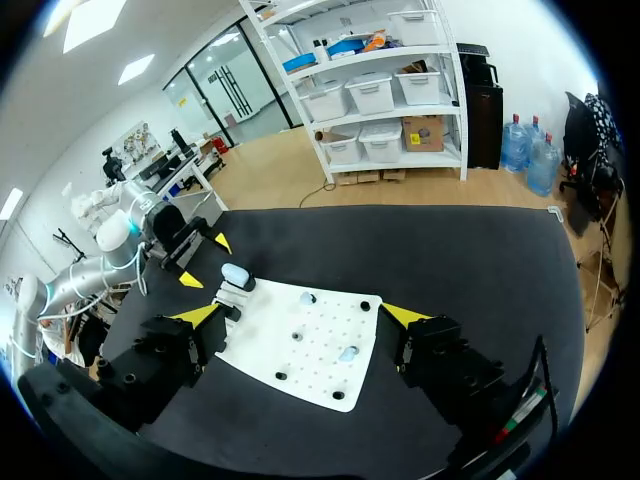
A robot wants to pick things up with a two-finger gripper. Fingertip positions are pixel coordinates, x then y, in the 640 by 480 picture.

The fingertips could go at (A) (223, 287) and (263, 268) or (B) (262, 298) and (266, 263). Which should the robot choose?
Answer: A

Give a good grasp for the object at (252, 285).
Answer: [[237, 302], [247, 262]]

